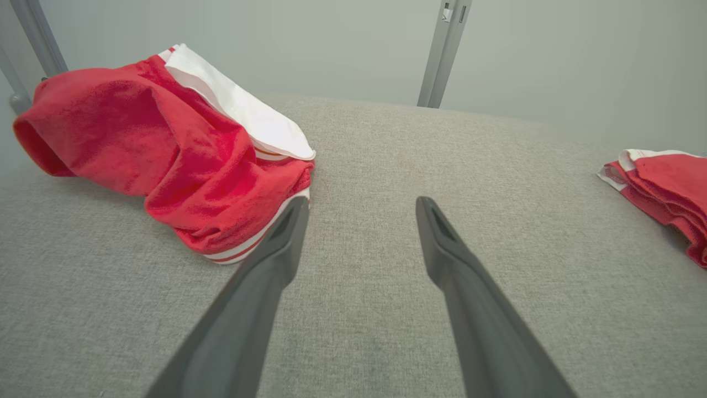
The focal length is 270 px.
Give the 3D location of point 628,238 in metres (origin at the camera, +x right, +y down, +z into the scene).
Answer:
(0.253, 0.043, 0.235)

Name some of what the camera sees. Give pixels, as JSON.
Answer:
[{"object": "folded garment", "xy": [668, 188]}]

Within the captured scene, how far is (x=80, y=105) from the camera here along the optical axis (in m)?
0.170

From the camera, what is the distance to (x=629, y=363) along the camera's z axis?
161 millimetres

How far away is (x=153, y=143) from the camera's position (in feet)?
0.612

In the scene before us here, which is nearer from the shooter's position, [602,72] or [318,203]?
[318,203]

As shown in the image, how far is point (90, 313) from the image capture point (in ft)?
0.501

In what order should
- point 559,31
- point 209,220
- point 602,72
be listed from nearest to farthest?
point 209,220, point 559,31, point 602,72

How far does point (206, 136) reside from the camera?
0.193m

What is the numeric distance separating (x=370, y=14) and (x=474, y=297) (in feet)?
2.323

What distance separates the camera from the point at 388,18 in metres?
0.625

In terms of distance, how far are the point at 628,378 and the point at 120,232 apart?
358 mm

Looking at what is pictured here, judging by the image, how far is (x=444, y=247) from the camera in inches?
3.07

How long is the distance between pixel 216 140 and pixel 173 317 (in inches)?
4.88

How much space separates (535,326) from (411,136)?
233mm

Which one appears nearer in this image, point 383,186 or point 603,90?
point 383,186

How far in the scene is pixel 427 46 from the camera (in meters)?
0.662

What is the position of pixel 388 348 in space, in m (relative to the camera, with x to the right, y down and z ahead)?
(0.021, 0.093, 0.158)
